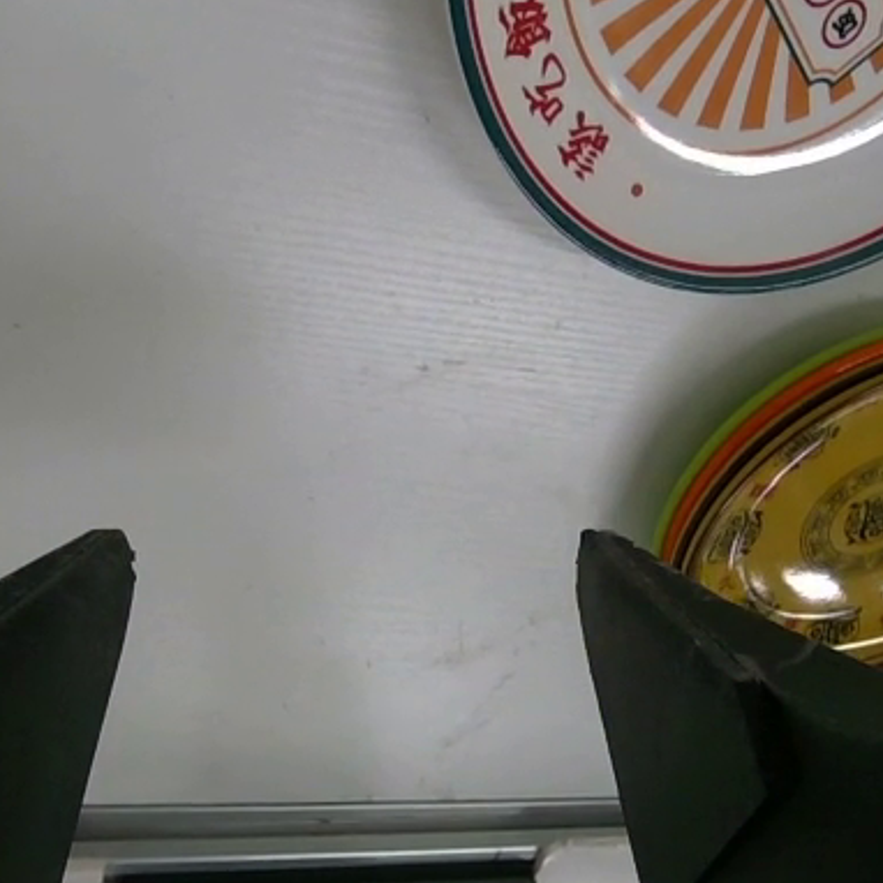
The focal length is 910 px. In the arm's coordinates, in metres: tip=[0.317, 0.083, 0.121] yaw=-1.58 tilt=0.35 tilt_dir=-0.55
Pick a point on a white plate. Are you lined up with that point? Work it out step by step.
White plate: pixel (750, 84)
Spot straight below the gripper: (283, 288)
Gap right in the picture ≈ 0.117 m
Gap up in the picture ≈ 0.048 m
Picture right, in the arm's axes = (cos(yaw), sin(yaw)) = (cos(-1.58), sin(-1.58)) = (-0.009, -1.000)
Picture up, in the arm's axes = (-sin(yaw), cos(yaw)) = (1.000, -0.009)
Move = gap right × picture right + gap up × picture up = 0.117 × (-0.009, -1.000) + 0.048 × (1.000, -0.009) = (0.047, -0.117) m
New position = tip + move = (0.317, 0.083) + (0.047, -0.117) = (0.364, -0.034) m
Length of the move = √(0.047² + (-0.117)²) = 0.126 m
Lined up (within 0.02 m)? 0.126 ≥ 0.02, so no
